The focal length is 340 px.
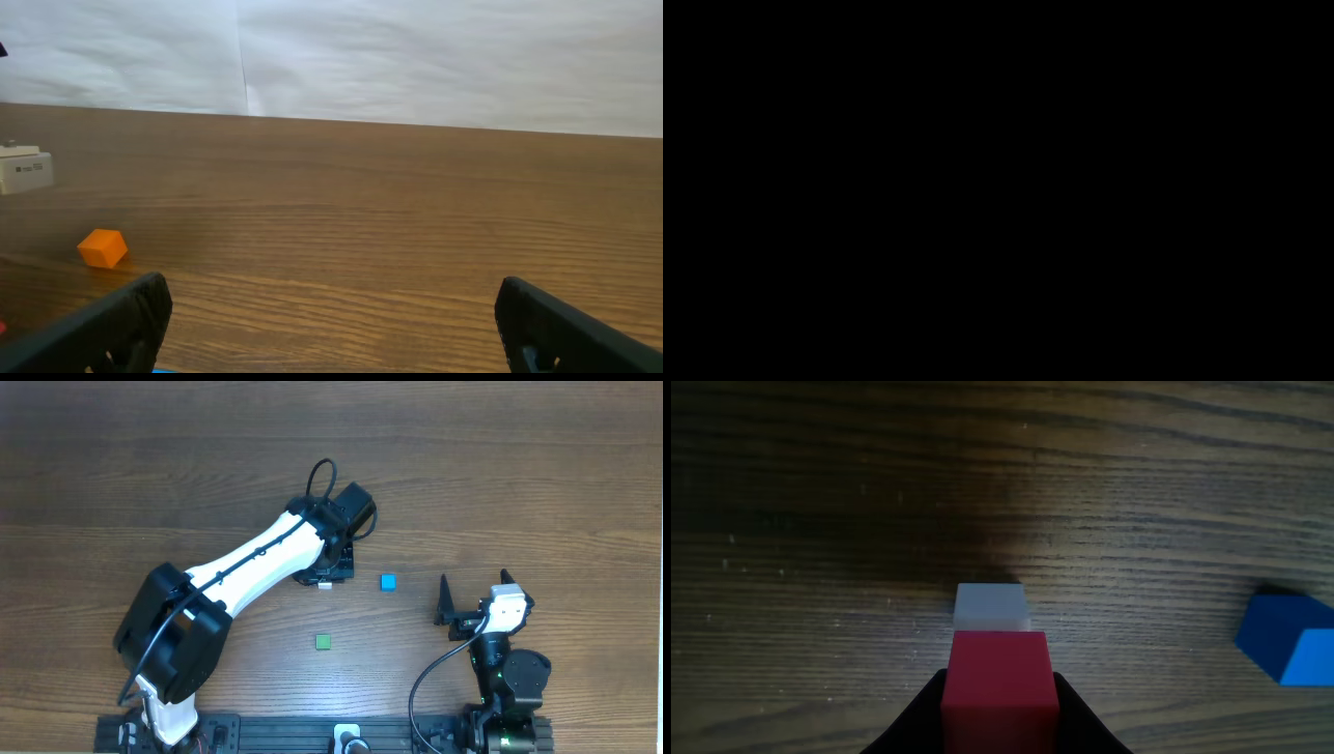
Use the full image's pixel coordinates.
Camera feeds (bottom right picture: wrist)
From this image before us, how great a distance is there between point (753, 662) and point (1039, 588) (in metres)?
0.13

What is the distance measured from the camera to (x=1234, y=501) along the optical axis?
0.12 m

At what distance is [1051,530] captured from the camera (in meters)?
0.13

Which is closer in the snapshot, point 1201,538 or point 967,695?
point 967,695

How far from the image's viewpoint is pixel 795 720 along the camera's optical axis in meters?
0.16

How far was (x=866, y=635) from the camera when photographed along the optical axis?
142 mm

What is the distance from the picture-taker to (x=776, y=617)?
13.8 centimetres

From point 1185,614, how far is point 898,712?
0.13 metres

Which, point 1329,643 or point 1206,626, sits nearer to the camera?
point 1329,643

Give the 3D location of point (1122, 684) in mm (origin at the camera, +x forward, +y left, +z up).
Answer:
(158, -60, -55)

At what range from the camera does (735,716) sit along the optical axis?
0.16 metres

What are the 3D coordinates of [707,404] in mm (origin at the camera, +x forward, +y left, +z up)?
(107, 93, 53)

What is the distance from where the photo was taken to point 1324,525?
130 mm

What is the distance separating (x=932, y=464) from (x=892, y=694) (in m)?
0.10

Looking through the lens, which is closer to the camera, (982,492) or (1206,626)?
(982,492)

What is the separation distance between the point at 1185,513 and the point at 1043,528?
0.177 ft

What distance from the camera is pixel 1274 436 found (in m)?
0.12

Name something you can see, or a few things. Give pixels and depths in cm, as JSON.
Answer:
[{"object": "red cube", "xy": [999, 660], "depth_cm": 8.2}, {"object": "white cube", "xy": [993, 605], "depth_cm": 11.3}]
